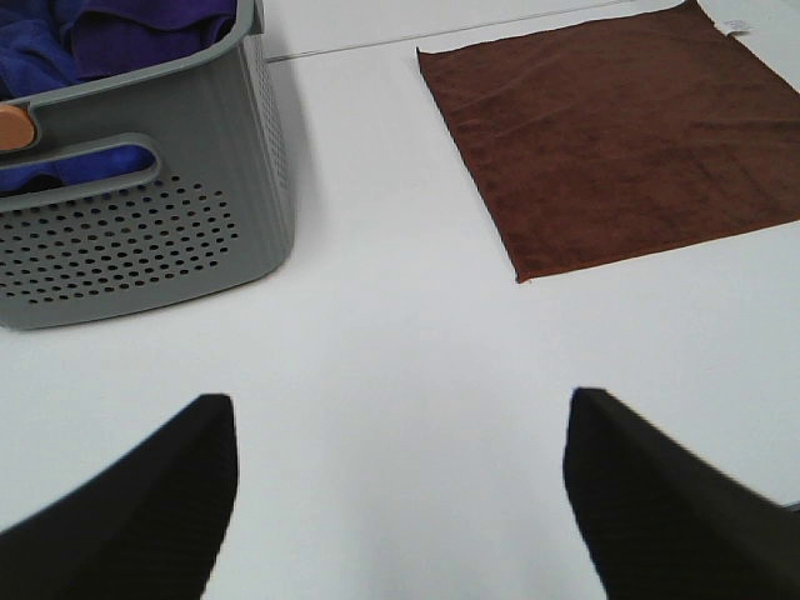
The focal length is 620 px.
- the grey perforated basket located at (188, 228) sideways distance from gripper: left by 0.134m
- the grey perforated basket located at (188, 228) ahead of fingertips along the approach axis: 0.294m
